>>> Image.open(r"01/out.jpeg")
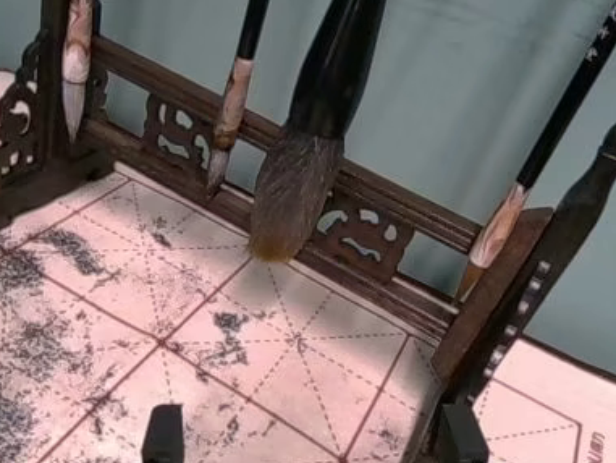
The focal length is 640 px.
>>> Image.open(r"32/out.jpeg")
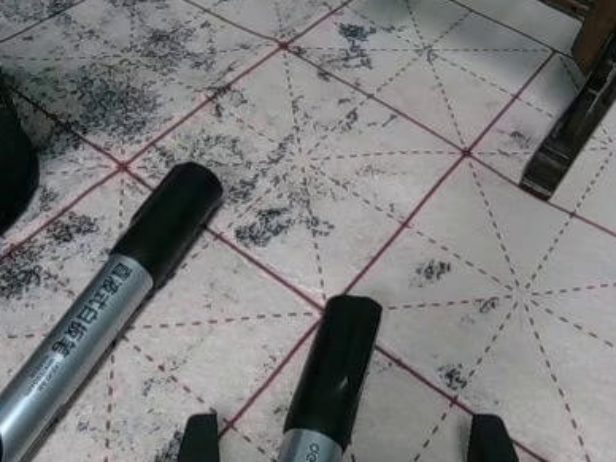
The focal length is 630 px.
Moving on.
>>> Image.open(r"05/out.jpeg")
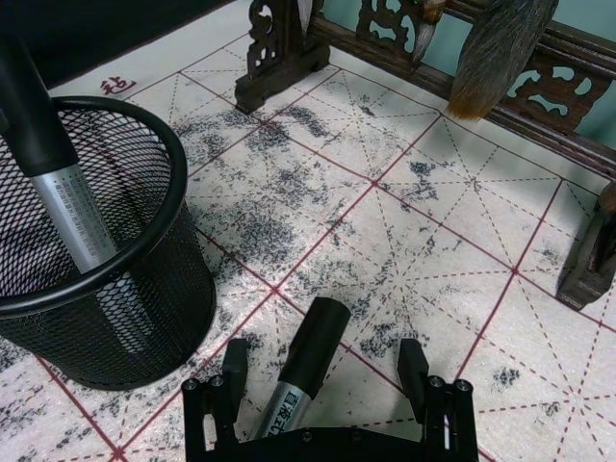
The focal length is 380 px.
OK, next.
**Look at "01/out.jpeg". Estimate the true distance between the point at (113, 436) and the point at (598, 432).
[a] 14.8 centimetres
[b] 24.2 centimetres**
b

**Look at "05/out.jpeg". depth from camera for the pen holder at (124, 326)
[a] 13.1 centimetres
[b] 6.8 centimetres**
a

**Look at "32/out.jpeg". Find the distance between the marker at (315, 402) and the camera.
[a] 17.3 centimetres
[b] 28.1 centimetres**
a

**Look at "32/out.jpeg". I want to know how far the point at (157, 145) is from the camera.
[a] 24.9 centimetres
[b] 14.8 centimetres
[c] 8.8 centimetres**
a

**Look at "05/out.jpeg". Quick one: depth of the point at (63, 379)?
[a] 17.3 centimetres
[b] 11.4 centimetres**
a

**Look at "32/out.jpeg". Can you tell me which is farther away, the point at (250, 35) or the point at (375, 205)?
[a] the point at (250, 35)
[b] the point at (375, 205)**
a

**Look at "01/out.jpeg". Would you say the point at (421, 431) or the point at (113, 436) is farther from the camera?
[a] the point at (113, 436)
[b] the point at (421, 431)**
b

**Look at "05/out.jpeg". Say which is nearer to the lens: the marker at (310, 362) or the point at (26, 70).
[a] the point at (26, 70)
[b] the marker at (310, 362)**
a

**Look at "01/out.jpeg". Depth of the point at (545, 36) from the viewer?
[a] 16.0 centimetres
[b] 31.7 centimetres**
b

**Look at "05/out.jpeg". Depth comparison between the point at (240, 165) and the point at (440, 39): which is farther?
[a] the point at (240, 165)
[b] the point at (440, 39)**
b

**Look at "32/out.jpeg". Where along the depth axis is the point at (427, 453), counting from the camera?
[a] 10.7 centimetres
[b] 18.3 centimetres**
b

